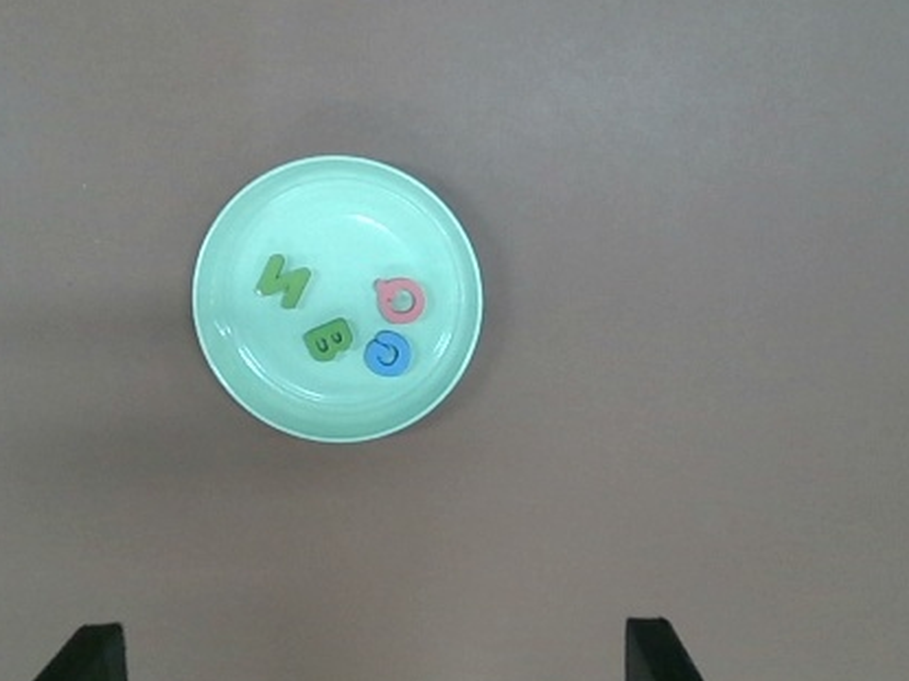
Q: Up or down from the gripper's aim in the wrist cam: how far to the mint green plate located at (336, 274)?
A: up: 4.6 cm
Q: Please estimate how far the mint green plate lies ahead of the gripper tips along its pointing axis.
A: roughly 44.4 cm
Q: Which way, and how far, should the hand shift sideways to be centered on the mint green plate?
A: left: 5.2 cm
